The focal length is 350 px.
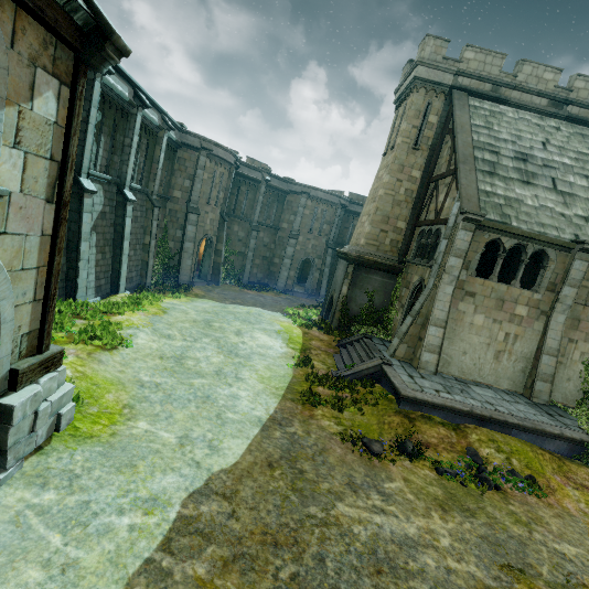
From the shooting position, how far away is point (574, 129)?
19.7m

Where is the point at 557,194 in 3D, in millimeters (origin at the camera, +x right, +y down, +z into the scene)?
(11773, -4472, 16619)

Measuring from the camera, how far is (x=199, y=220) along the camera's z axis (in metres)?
25.8

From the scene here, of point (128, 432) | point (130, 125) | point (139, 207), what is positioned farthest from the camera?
point (139, 207)

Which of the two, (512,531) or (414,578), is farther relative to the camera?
(512,531)

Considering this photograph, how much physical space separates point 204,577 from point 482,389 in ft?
43.4

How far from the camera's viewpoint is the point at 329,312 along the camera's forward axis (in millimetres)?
24653

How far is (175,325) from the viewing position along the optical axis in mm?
15043

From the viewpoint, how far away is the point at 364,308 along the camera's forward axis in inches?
822

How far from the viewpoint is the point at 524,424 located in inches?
487

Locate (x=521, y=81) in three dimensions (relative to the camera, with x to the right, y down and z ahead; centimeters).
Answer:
(1184, -1120, 1944)

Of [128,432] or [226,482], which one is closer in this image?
[226,482]

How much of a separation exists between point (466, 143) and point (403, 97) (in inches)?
260

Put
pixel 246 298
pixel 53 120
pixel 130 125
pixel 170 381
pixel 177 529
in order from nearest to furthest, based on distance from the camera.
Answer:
pixel 53 120
pixel 177 529
pixel 170 381
pixel 130 125
pixel 246 298

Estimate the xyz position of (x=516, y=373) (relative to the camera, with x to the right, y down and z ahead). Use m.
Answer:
(9.58, 3.43, 15.76)

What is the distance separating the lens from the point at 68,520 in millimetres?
5447

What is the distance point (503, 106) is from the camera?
19722 millimetres

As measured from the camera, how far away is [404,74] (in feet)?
71.7

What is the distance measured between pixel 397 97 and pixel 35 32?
71.3 ft

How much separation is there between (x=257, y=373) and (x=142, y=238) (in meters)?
12.6

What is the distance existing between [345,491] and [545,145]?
63.9ft

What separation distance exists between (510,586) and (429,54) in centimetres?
2211

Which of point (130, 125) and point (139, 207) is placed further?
point (139, 207)
